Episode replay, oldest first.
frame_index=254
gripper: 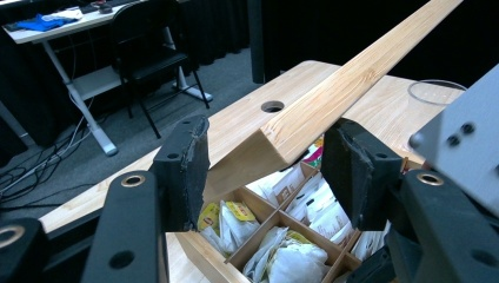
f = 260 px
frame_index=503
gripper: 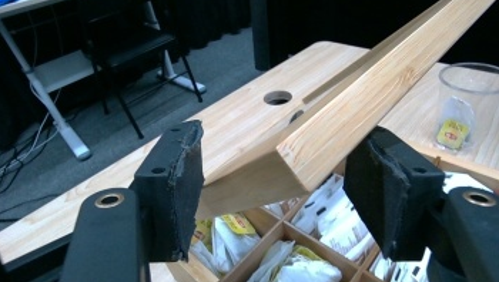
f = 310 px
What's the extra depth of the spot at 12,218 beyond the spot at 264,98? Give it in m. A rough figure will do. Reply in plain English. Estimated 0.79 metres.
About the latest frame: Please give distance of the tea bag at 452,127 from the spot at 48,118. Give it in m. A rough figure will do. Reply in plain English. 2.14 metres
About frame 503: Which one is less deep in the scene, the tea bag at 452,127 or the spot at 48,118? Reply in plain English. the tea bag at 452,127
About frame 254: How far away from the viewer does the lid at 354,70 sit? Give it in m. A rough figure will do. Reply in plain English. It's about 0.10 metres away.
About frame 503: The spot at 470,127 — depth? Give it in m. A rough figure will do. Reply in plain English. 0.34 metres or so.
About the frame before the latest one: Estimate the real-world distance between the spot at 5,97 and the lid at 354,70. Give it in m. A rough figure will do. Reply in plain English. Roughly 2.13 metres in a straight line.
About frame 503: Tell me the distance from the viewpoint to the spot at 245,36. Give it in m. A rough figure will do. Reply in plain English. Looks like 2.75 metres.
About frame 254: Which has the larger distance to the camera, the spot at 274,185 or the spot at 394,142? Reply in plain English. It's the spot at 394,142.
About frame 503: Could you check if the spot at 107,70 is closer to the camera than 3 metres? Yes.
